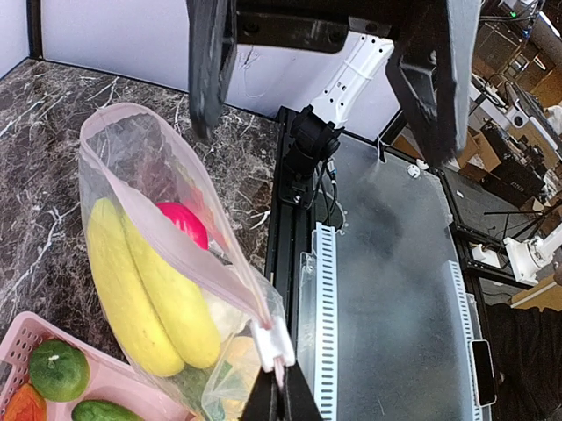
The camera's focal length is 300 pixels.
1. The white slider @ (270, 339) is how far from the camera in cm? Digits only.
8.5
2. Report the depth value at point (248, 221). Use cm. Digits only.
50.2
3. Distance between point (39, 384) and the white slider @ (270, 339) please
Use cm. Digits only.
31.4
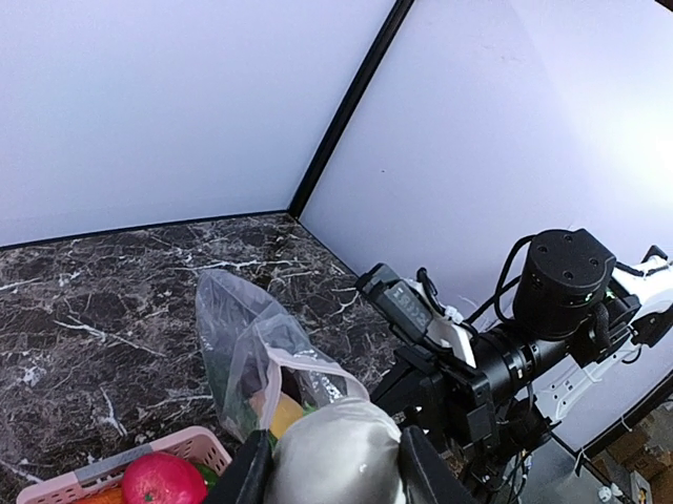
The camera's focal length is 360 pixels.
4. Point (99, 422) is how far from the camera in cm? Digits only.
32.9
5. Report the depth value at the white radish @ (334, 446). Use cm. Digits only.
8.4
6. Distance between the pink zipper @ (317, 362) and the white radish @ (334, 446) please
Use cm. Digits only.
14.3
